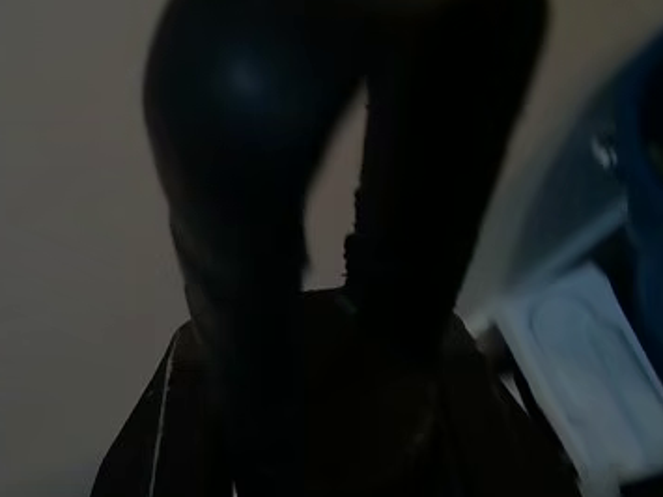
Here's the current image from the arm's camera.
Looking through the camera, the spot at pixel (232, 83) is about six centimetres away.
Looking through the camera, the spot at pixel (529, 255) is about sixty-seven centimetres away.
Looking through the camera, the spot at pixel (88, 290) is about forty-three centimetres away.
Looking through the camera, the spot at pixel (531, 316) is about sixty-six centimetres away.
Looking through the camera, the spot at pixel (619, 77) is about fifty-seven centimetres away.
